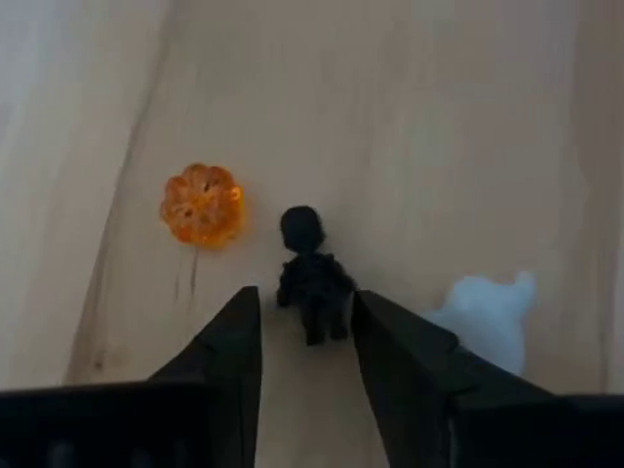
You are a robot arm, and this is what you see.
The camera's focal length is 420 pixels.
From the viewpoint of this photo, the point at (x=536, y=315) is 11 cm away.
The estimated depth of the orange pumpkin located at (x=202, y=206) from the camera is 11 cm.
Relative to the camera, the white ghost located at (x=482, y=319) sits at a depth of 11 cm.
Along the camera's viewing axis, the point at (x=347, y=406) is 11 cm out.
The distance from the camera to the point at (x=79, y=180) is 13 cm.
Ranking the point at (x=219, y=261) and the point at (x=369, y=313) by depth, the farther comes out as the point at (x=219, y=261).
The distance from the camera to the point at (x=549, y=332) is 11 cm.
